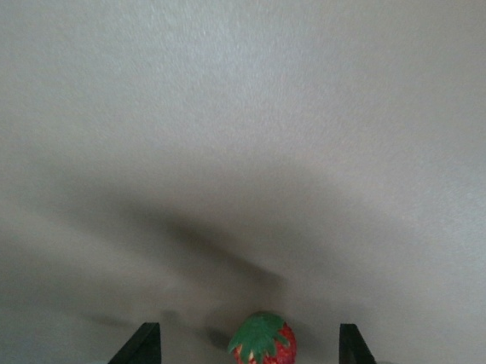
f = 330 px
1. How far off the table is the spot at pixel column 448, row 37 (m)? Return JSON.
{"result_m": 0.000}
